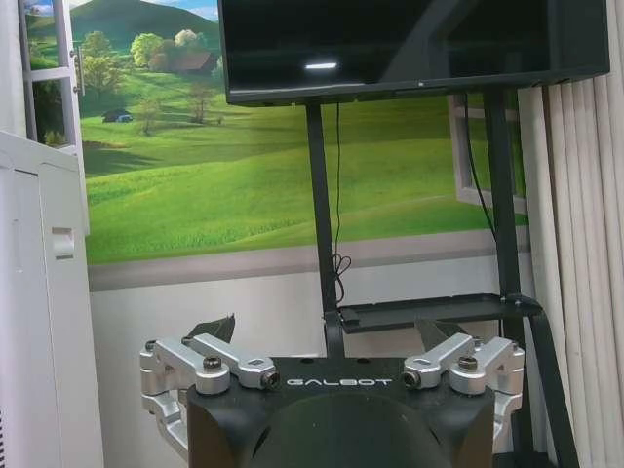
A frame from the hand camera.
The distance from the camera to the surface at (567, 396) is 1.028 m.
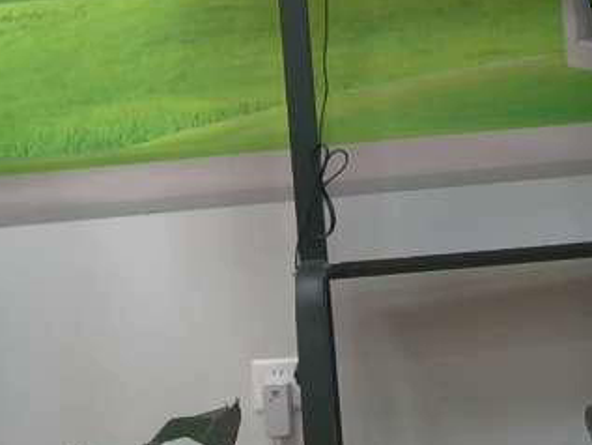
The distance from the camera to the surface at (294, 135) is 1.069 m.
